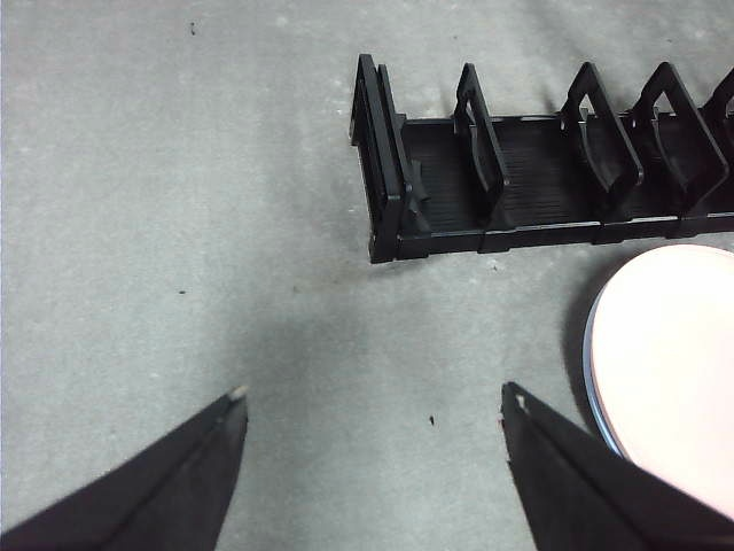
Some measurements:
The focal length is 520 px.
Input: How much reach is still needed along the approach axis to get level with the pink plate at pixel 671,367? A rough figure will do.
Output: 21cm.
Input: To grab the pink plate at pixel 671,367, do I steer left or right?
Output: Right.
